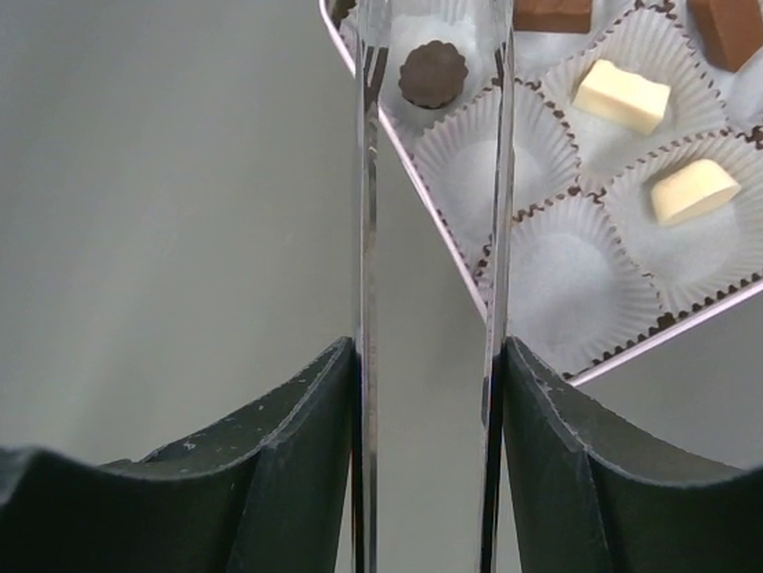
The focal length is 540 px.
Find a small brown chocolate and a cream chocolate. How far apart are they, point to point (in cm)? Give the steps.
Small brown chocolate: pixel (726, 11), depth ~ 21.2 cm
Cream chocolate: pixel (615, 94), depth ~ 21.7 cm
Difference across the image ~ 5.3 cm
Depth difference = 21.7 - 21.2 = 0.5 cm
Total distance = sqrt(difference across the image**2 + depth difference**2) = sqrt(5.3**2 + 0.5**2) = 5.3 cm
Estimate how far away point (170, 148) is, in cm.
26.6
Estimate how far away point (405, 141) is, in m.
0.215
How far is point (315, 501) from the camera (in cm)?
9.1
